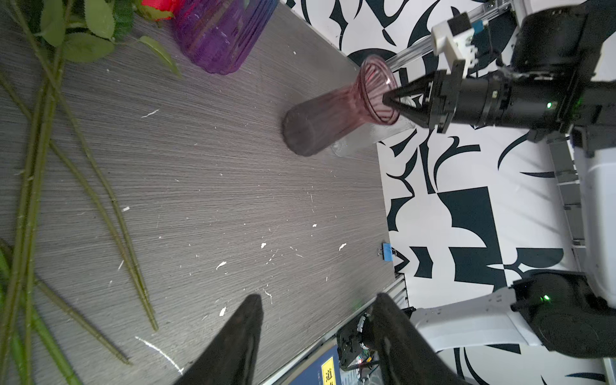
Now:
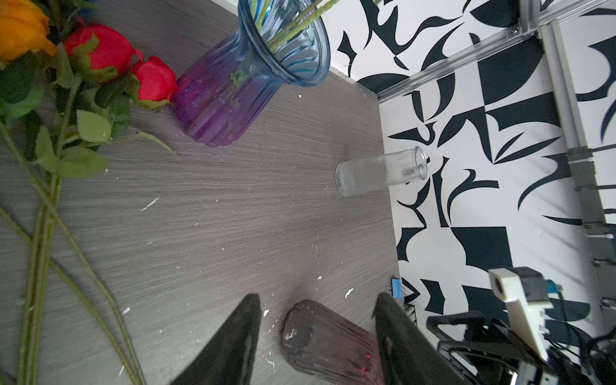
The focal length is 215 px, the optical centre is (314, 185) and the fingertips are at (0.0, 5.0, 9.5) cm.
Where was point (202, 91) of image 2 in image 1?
[204, 4]
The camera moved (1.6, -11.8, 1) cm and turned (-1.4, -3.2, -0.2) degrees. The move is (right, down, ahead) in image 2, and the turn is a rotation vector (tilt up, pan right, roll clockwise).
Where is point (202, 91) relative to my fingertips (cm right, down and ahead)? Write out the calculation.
In image 1: (204, 4)
Lens distortion: small
With the camera's turn undone = (204, 4) rotated by (1.4, 3.2, 0.2) degrees = (217, -1)
Disparity in y = -1 - 91 = -92 px
Pixels from centre = -1 - 185 = -186 px
Depth = (focal length · move down - pixels from centre · move ahead) / disparity = (215 · (-11.8) - (-186) · 1) / (-92) = (-2537 - (-186)) / (-92) = -2351 / (-92) = 25.6 cm
Right of the camera ≈ -13.4 cm
Down from the camera ≈ -10.4 cm
From the fingertips = (right, down, depth) - fingertips = (-13.4, -10.4, 25.6) - (0.0, 5.0, 9.5) = (-13.4, -15.4, 16.1) cm
Between the fingers? no
